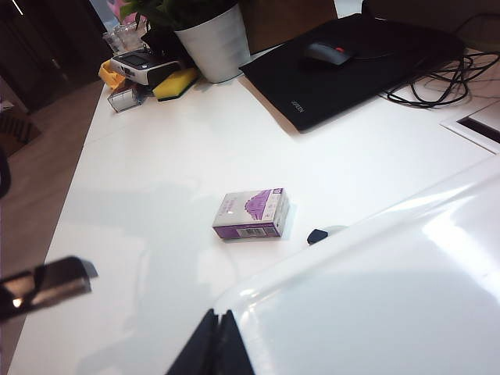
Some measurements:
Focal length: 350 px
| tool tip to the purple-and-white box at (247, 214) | 11.5 in |
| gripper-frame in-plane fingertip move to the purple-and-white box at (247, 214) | left by 0.2 in, then down by 5.8 in |
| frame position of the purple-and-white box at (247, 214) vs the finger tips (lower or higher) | higher |
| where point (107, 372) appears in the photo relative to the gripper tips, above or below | below |
